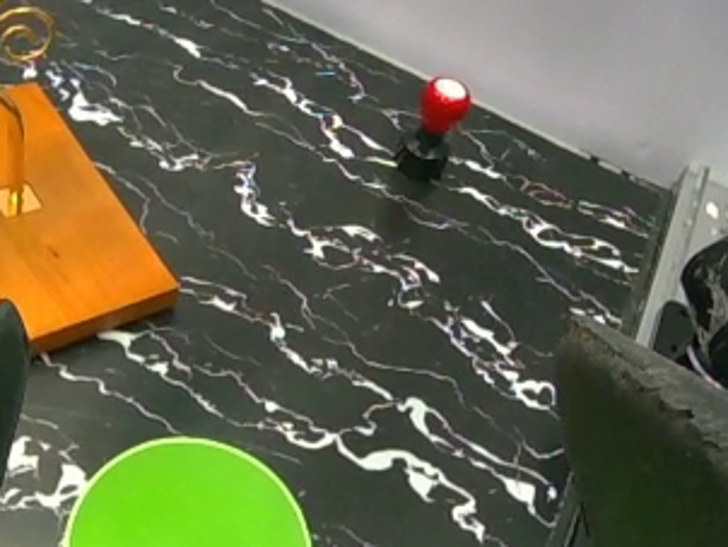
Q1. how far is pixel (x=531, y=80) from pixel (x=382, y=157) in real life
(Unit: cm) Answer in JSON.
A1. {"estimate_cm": 19.1}

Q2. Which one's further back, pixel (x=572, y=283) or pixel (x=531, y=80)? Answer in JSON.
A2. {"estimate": "pixel (x=531, y=80)"}

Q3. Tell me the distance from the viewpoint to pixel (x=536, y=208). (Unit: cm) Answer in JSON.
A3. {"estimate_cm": 75.5}

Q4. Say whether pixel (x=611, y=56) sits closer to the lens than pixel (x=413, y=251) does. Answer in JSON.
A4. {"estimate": false}

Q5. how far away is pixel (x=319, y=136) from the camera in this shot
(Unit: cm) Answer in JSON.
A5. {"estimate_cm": 74.2}

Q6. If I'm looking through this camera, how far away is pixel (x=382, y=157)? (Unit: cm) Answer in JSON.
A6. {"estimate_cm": 74.5}

